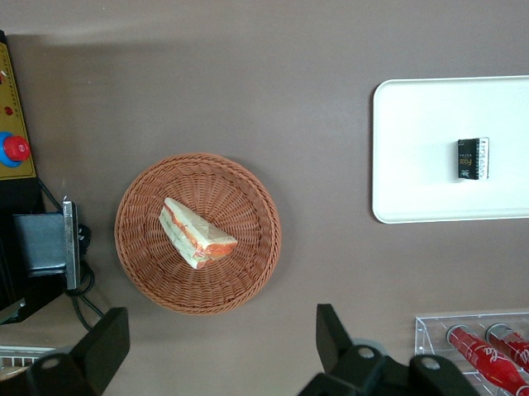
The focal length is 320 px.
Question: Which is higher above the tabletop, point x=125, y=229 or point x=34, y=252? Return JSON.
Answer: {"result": "point x=34, y=252"}

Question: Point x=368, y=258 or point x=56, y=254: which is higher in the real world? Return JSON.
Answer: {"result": "point x=56, y=254"}

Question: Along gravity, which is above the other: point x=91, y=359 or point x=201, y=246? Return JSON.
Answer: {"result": "point x=91, y=359"}

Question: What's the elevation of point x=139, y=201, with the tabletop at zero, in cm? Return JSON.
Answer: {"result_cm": 3.0}

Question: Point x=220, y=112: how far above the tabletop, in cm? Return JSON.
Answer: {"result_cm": 0.0}

